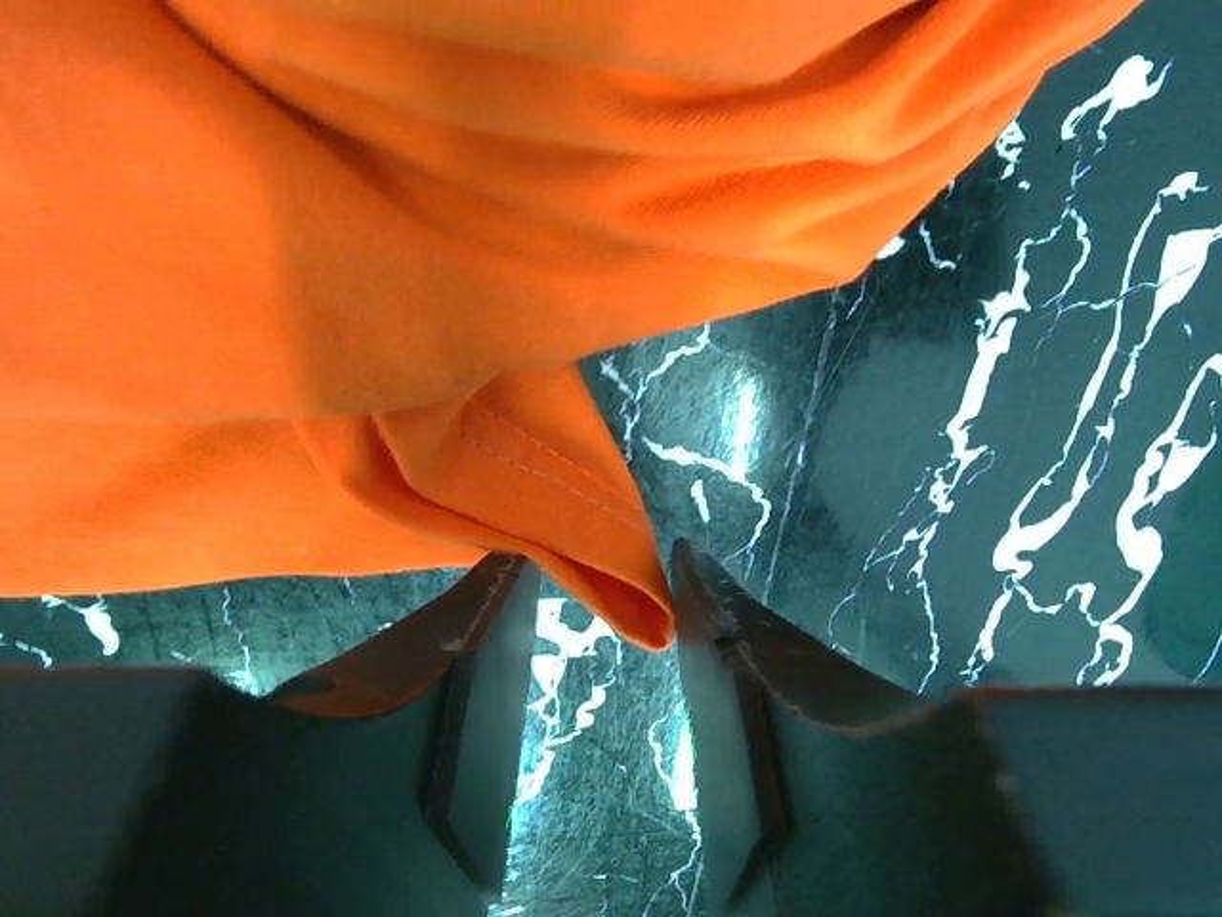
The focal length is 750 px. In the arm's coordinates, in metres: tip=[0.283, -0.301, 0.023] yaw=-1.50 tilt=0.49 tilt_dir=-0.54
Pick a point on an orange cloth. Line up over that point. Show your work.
Orange cloth: pixel (319, 239)
Where the gripper would land: (604, 562)
Gap right in the image ≈ -0.042 m
Gap up in the image ≈ 0.069 m
Image right, in the arm's axes = (cos(yaw), sin(yaw)) = (cos(-1.50), sin(-1.50)) = (0.071, -0.997)
Image up, in the arm's axes = (-sin(yaw), cos(yaw)) = (0.997, 0.071)
Move = gap right * image right + gap up * image up = -0.042 * (0.071, -0.997) + 0.069 * (0.997, 0.071) = (0.066, 0.047) m
New position = tip + move = (0.283, -0.301) + (0.066, 0.047) = (0.349, -0.254) m
Distance to move = sqrt(0.066^2 + 0.047^2) = 0.081 m
Lined up before moving (within 0.02 m)? 0.081 >= 0.02, so no
